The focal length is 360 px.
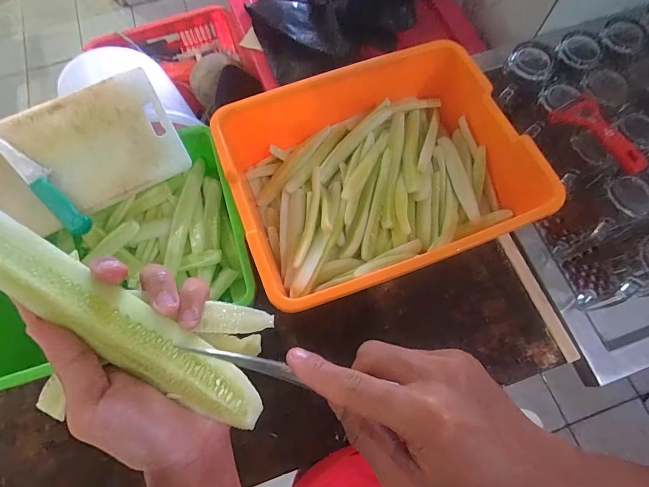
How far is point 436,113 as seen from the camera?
67.6cm

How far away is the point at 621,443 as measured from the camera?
4.212ft

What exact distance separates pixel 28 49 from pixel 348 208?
220.9 cm

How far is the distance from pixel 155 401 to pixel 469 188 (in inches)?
22.00

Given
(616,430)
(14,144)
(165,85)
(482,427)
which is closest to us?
(482,427)

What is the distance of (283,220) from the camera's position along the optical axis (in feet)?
1.96

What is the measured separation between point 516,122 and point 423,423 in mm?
617

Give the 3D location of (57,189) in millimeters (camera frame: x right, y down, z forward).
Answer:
(-387, -79, 516)

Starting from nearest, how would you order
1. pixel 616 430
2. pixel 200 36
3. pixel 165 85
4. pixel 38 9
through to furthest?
pixel 165 85, pixel 200 36, pixel 616 430, pixel 38 9

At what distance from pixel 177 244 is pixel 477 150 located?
0.53 meters

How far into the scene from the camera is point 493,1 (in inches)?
29.11

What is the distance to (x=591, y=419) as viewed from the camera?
1.29 m

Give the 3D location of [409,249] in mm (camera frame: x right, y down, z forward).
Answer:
(136, 10, 569)

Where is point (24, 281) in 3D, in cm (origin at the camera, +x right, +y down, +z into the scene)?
(-15.6, 2.0, 18.5)

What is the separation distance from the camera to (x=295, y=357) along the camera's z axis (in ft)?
0.70

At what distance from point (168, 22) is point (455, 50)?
85.6cm

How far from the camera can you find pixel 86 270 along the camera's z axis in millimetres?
202

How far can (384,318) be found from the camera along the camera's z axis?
60.2 centimetres

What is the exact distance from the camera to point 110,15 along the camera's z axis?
6.518ft

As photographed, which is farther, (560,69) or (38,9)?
(38,9)

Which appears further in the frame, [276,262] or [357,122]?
[357,122]

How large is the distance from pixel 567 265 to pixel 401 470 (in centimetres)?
59.6

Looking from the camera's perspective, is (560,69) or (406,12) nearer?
(560,69)
